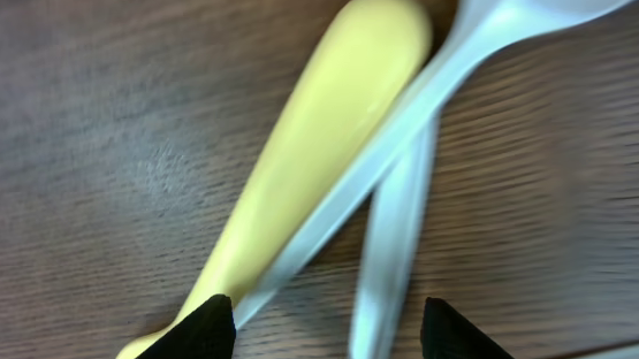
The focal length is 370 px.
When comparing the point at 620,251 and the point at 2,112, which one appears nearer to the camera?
the point at 620,251

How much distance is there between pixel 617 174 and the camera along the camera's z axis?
0.289 ft

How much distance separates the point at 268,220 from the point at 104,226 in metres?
0.055

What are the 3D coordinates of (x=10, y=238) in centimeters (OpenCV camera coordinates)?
(-10.1, 1.9, 12.3)

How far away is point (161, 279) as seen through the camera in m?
0.116

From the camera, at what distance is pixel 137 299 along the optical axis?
0.390 feet

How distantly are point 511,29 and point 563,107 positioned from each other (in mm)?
23

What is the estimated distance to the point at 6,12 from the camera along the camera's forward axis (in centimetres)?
10.9

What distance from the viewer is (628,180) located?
3.46 inches

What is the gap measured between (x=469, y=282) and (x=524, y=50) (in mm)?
60

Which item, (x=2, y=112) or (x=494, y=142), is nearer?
(x=494, y=142)

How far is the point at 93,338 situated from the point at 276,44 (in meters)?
0.112

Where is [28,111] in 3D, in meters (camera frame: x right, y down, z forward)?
(-0.088, -0.021, 0.113)

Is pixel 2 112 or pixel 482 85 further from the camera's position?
pixel 2 112

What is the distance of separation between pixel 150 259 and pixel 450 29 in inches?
4.19

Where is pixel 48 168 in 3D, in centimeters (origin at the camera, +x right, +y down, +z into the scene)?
(-8.3, -0.3, 11.6)

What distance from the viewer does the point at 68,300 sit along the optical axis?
12.4cm

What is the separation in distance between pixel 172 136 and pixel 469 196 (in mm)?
83

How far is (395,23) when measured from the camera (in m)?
0.083

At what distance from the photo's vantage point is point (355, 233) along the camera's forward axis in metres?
0.101

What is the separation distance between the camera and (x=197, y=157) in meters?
0.106
